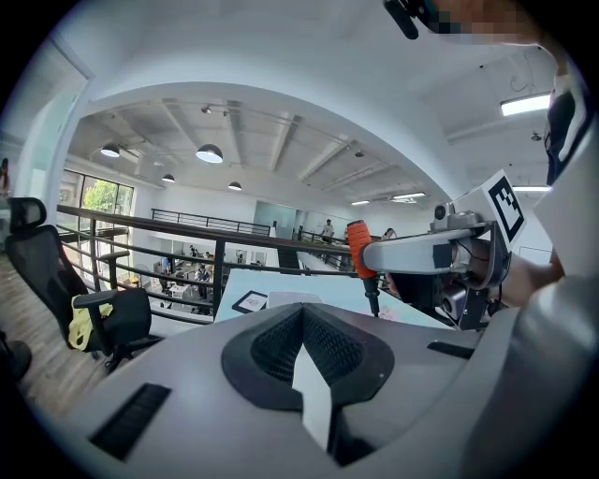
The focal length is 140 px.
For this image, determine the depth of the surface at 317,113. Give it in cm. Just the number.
110.2
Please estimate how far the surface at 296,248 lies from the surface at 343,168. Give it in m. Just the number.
5.040
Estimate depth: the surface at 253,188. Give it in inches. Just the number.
229.3
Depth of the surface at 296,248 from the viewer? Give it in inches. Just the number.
42.9
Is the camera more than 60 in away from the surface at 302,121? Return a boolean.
true
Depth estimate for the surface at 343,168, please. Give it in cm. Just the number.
499.1
